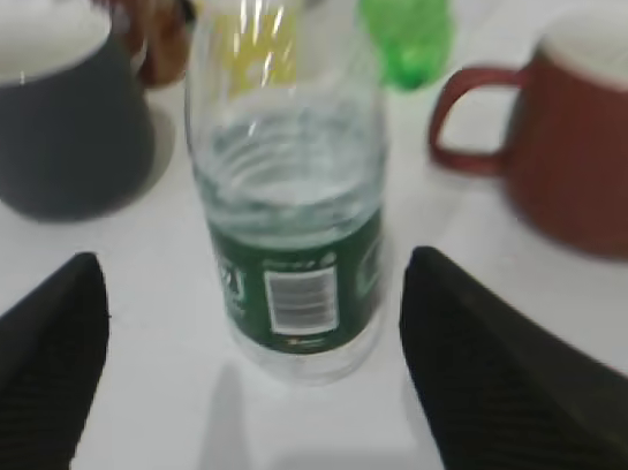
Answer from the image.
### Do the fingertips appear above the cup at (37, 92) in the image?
no

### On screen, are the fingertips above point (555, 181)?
no

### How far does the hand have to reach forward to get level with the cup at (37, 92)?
roughly 5.0 inches

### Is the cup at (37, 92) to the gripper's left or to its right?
left

